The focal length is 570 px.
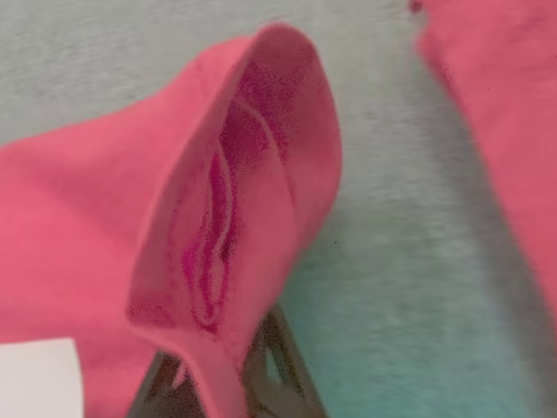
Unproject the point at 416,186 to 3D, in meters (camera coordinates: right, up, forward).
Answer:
(0.031, 0.005, 0.135)

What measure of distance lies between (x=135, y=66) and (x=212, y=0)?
4.2 cm

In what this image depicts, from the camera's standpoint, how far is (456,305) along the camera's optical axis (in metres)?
0.12

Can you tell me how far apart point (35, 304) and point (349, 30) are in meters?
0.12

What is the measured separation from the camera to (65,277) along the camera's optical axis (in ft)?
0.36

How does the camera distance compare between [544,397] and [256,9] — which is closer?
[544,397]

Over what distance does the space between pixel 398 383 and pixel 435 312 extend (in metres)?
0.02

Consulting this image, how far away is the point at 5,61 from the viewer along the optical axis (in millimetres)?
192

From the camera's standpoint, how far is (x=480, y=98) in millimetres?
112

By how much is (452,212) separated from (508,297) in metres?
0.02

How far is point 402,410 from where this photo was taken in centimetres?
10.2

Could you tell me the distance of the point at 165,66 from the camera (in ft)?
0.57

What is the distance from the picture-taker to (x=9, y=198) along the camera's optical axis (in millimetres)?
125

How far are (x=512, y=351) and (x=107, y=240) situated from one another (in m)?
0.08

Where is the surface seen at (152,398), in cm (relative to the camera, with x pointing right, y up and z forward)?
(-1.7, -2.6, 7.5)

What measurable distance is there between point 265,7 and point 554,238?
129 millimetres

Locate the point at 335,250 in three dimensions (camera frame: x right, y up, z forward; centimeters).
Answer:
(1.2, -0.9, 12.5)

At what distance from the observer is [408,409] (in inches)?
4.01

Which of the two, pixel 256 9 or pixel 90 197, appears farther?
pixel 256 9

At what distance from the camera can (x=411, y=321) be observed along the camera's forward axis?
113 millimetres
